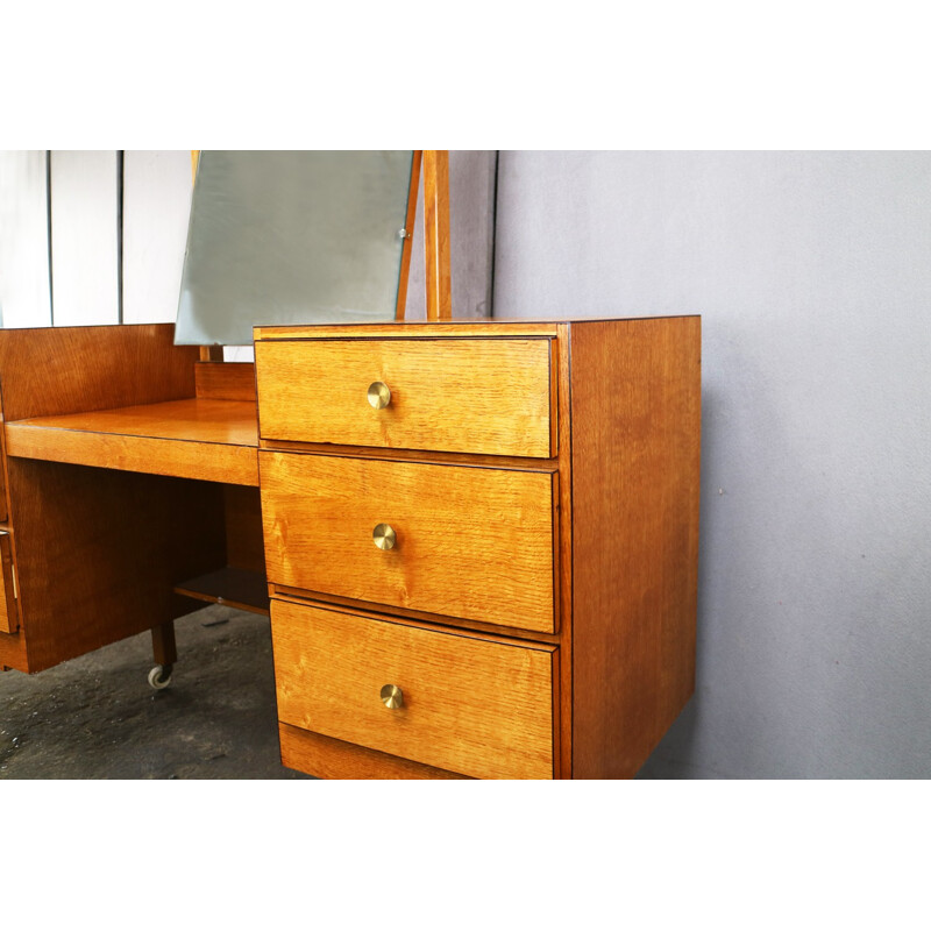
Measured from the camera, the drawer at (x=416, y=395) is 1.51 meters away.
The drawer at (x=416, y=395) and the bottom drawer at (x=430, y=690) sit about 0.35 meters from each other.
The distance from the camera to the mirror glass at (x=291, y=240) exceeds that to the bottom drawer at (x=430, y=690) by 0.60 meters.
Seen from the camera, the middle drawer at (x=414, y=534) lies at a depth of 1.54 meters.
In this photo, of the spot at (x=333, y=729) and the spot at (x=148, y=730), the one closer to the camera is the spot at (x=333, y=729).
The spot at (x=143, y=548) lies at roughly 2.32 meters from the camera.
